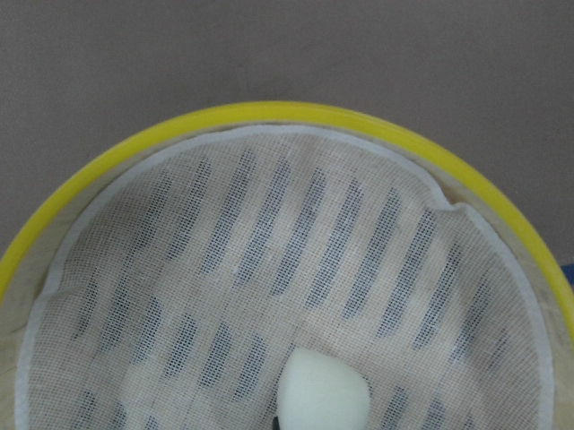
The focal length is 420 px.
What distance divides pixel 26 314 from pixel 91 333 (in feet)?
0.084

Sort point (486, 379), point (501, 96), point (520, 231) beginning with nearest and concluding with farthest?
point (520, 231) < point (486, 379) < point (501, 96)

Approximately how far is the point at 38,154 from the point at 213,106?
90mm

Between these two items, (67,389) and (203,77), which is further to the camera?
(203,77)

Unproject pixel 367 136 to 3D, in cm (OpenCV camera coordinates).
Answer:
(2.7, -2.8, 14.3)

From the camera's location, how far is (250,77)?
0.196m

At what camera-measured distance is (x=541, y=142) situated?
191 millimetres

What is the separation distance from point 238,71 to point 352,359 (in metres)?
0.139

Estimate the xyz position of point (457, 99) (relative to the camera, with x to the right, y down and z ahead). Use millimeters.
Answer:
(78, -54, 192)

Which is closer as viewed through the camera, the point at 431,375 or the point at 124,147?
the point at 124,147

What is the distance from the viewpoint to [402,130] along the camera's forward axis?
0.446 feet

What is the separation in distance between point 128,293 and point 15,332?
0.043 m

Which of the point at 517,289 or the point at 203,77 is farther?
the point at 203,77

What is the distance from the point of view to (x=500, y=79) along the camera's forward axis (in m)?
0.191

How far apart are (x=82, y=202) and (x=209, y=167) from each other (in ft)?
0.156

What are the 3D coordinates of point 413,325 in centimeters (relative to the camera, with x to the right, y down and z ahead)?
(5.2, 4.5, 17.3)

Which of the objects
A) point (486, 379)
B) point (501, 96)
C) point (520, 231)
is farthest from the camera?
point (501, 96)

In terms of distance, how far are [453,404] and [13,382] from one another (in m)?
0.177

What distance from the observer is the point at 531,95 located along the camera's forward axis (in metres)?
0.190

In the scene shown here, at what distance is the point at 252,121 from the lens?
0.141 m

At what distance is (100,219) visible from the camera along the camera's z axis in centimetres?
16.4

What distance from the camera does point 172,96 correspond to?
198 mm

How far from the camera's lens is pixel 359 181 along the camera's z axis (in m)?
0.164
